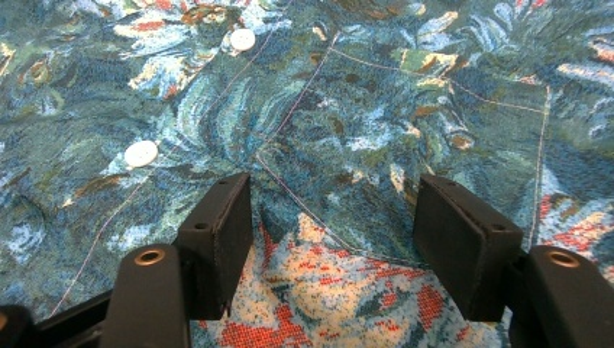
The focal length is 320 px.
Tell me how far into the scene pixel <255, 29> sits, measured from the camera.
About 6.8 inches.
What's farther from the viewpoint: pixel <593, 166> or pixel <425, 29>?
Pixel <425, 29>.
nearer the camera? pixel <509, 237> or pixel <71, 305>
Pixel <509, 237>.
Check whether the distance from the camera to pixel <571, 119> exceeds 8 inches. Return a boolean.
False
